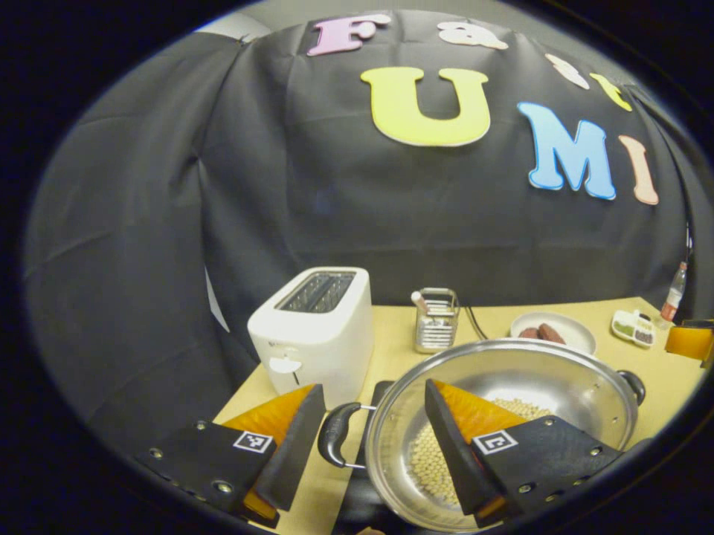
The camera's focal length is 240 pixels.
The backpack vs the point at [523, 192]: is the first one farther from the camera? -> not in this picture
Where in the image can you see the toaster? -> [317, 331]
